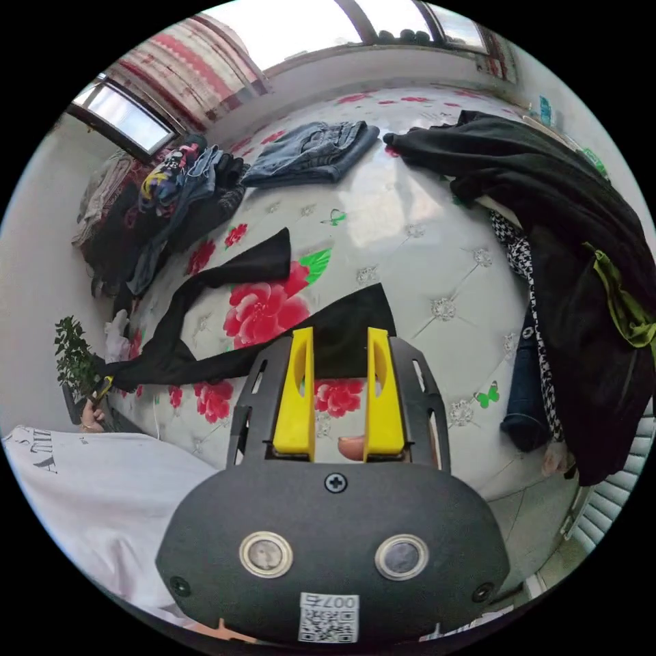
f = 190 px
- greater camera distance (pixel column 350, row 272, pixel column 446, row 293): pixel column 350, row 272
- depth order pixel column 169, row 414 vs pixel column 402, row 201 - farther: pixel column 169, row 414
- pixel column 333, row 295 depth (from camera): 290 millimeters
